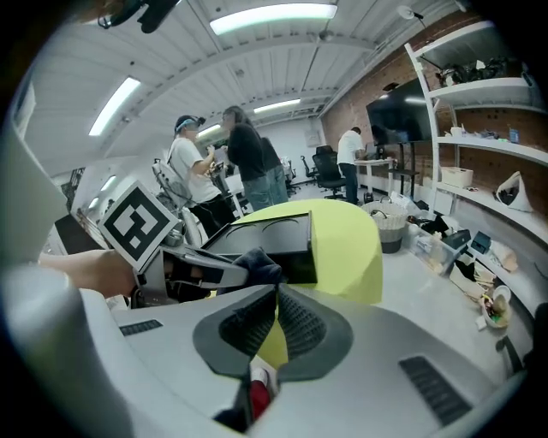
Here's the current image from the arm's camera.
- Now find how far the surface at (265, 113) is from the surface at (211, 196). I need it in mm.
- It comes to 4348 millimetres.
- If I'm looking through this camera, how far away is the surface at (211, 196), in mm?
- Approximately 1058 millimetres.
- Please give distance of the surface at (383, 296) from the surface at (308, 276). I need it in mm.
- Close to 1063 millimetres.
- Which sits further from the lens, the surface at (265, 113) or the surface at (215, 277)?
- The more distant is the surface at (265, 113).
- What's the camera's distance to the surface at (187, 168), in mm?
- That's 876 millimetres.
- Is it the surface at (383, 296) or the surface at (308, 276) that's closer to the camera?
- The surface at (308, 276) is in front.
